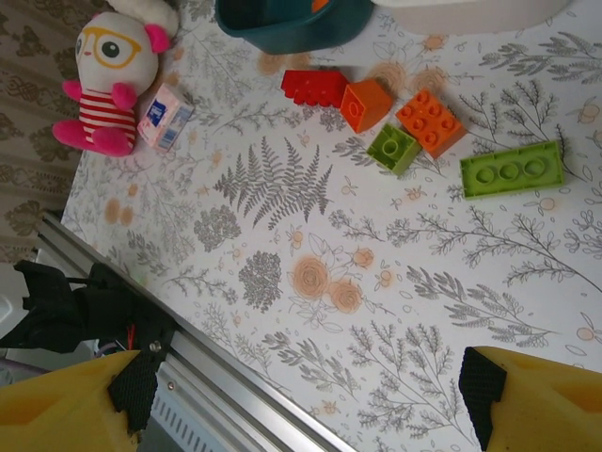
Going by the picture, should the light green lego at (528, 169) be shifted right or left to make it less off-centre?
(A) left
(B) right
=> A
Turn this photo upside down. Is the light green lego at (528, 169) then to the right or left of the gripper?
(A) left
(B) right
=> A
